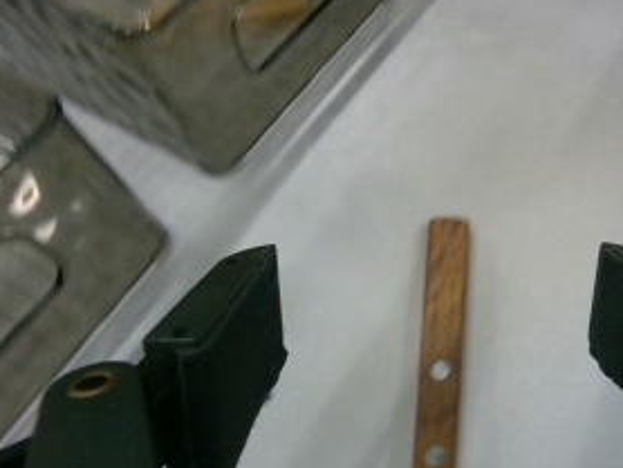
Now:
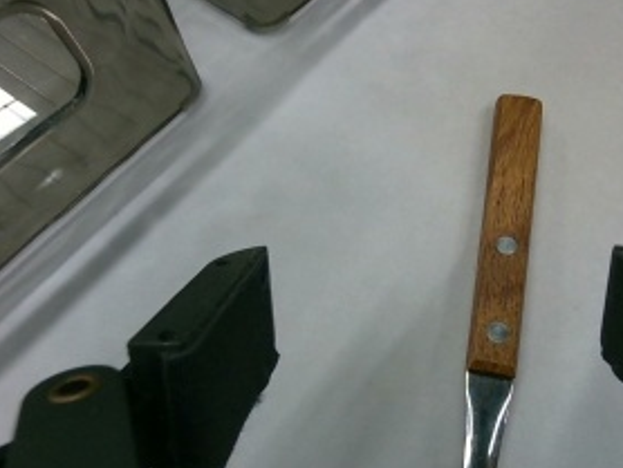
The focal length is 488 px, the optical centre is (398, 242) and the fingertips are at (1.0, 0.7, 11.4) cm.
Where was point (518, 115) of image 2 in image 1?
[447, 238]
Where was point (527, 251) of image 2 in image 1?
[460, 371]
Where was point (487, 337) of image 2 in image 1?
[425, 462]
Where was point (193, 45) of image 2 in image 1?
[159, 196]
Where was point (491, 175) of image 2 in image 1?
[426, 300]
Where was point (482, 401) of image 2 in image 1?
out of view
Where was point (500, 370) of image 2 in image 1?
out of view
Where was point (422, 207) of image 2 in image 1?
[369, 332]
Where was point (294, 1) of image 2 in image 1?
[245, 141]
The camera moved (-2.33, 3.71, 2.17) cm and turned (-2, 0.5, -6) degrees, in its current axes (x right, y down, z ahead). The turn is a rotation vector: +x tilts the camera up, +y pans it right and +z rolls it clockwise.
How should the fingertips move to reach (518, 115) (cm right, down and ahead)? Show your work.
Same point in image 1: (447, 238)
Lens distortion: small
Without the rotation = (447, 238) rotated by (2, -0.5, 6) degrees = (444, 226)
Parallax in y = 226 - 115 = 111 px
Pixels from centre = 226 - 242 = -16 px
Depth = (focal length * move down - pixels from centre * move ahead) / parallax = (488 * 3.71 - (-16) * 2.17) / 111 = (1810.48 - (-34.72)) / 111 = 1845.2 / 111 = 16.6 cm
Right of the camera = (x - centre x) * depth / focal length = (518 - 398) * 16.6 / 488 = 4.1 cm
Down from the camera = (y - centre y) * depth / focal length = (115 - 242) * 16.6 / 488 = -4.3 cm
Offset = (right, down, depth) - fingertips = (4.1, -4.3, 16.6) - (1.0, 0.7, 11.4) = (3.1, -5.0, 5.2) cm
Between the fingers? no
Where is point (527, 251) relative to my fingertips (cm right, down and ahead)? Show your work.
Same point in image 1: (460, 371)
Lens distortion: small
Without the rotation = (460, 371) rotated by (2, -0.5, 6) degrees = (442, 358)
Parallax in y = 358 - 251 = 107 px
Pixels from centre = 358 - 242 = 116 px
Depth = (focal length * move down - pixels from centre * move ahead) / parallax = (488 * 3.71 - 116 * 2.17) / 107 = (1810.48 - 251.72) / 107 = 1558.76 / 107 = 14.6 cm
Right of the camera = (x - centre x) * depth / focal length = (527 - 398) * 14.6 / 488 = 3.9 cm
Down from the camera = (y - centre y) * depth / focal length = (251 - 242) * 14.6 / 488 = 0.3 cm
Offset = (right, down, depth) - fingertips = (3.9, 0.3, 14.6) - (1.0, 0.7, 11.4) = (2.9, -0.4, 3.2) cm
Between the fingers? no
